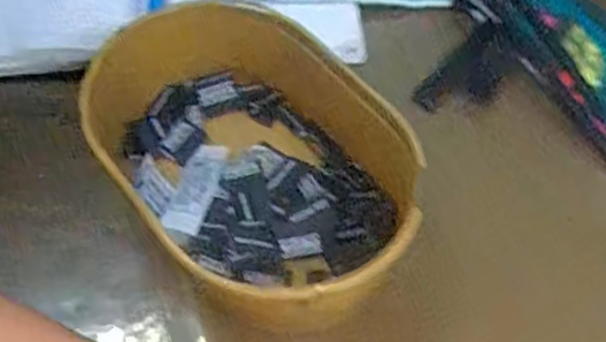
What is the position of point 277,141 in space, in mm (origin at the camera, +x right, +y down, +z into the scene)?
(-15, -17, 398)

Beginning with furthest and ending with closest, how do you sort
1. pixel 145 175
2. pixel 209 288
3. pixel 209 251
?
pixel 145 175, pixel 209 251, pixel 209 288

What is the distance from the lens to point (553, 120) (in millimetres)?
403

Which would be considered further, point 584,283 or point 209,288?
point 584,283

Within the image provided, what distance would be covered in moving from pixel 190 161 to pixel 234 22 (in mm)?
81

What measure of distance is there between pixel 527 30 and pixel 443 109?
7.8 cm

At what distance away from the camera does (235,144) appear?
1.301 feet

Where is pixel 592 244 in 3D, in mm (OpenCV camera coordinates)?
(164, 42, 382)

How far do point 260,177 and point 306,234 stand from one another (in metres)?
0.046

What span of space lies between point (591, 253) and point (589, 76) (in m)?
0.110

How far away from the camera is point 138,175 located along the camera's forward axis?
15.23 inches

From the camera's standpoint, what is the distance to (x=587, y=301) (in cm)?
37.6

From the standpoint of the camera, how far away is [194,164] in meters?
0.385

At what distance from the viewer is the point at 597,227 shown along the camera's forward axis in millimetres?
383

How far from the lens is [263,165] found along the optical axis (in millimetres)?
384

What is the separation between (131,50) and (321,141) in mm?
117

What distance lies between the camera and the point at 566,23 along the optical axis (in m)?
0.431

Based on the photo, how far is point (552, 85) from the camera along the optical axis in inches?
16.26

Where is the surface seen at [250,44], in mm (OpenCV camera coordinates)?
(-31, -75, 406)

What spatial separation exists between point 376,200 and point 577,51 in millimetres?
178

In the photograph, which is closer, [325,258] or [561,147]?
[325,258]

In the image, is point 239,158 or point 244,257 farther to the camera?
point 239,158

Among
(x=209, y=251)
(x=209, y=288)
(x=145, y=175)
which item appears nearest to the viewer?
(x=209, y=288)
